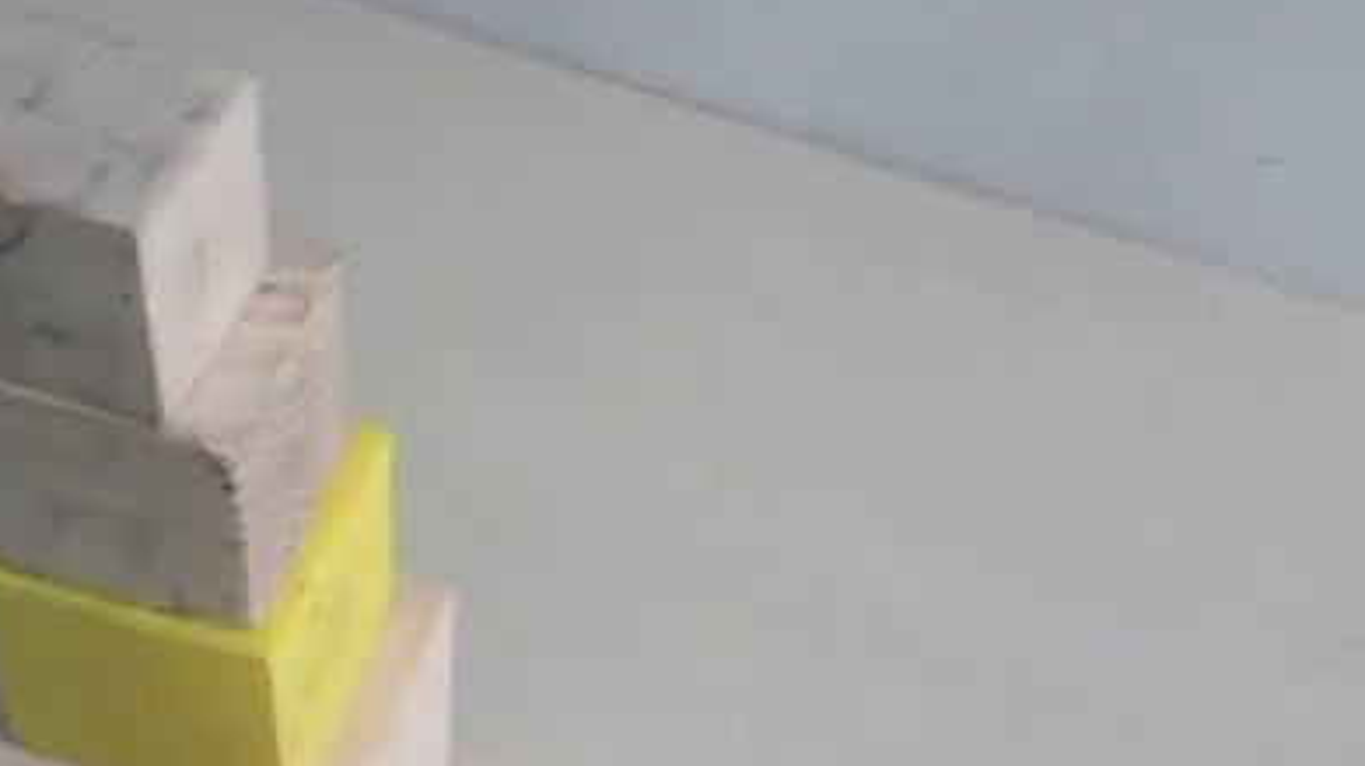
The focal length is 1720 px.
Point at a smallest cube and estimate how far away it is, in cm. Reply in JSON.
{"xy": [82, 183], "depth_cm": 24.3}
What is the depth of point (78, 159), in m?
0.246
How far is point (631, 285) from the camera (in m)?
0.564
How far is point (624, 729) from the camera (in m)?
0.462
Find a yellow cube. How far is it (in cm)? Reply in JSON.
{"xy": [215, 711], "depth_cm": 32.5}
